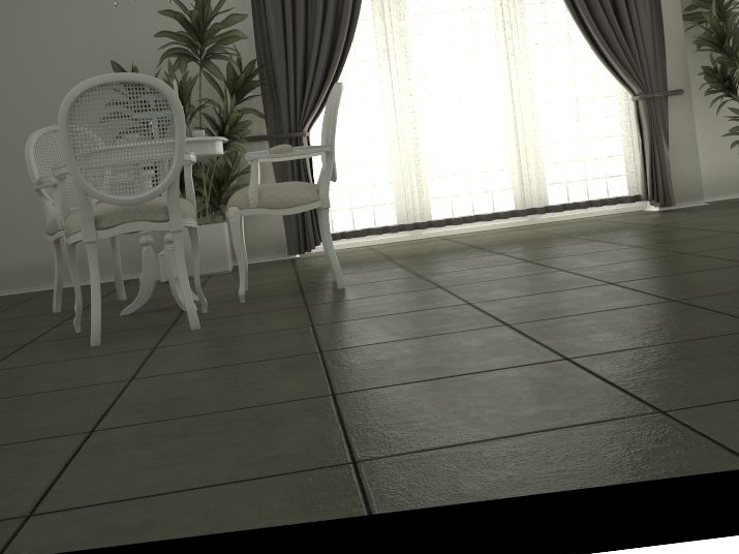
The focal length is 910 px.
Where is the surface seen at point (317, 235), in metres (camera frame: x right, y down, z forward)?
(-0.38, -0.31, 6.79)

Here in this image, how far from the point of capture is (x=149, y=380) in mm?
2841

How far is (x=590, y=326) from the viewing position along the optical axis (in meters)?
2.81

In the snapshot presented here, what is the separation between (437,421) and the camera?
1.97 metres

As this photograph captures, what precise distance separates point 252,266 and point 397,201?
125 centimetres

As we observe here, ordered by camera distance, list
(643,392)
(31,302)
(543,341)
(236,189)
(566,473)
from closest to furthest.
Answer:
(566,473), (643,392), (543,341), (31,302), (236,189)

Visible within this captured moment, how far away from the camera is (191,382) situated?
2.73 metres

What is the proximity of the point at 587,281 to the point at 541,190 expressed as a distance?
3.51 meters

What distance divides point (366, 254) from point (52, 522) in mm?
4989

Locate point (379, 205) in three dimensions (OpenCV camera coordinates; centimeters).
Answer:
(8, -56, 709)

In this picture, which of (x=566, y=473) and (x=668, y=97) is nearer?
(x=566, y=473)

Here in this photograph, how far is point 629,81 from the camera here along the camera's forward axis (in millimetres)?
6991

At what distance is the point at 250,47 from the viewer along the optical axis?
6960 millimetres

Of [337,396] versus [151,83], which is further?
[151,83]

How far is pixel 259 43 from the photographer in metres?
6.80

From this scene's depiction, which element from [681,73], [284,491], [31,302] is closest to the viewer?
[284,491]

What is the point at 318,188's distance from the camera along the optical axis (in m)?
4.66

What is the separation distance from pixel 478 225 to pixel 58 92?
11.3 feet

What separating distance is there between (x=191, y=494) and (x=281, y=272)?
14.2 feet

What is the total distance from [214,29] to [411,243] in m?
2.22

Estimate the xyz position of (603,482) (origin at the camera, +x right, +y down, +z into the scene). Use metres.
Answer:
(0.37, 0.33, 1.49)

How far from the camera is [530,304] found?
3.38 meters

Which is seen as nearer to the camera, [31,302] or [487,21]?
[31,302]
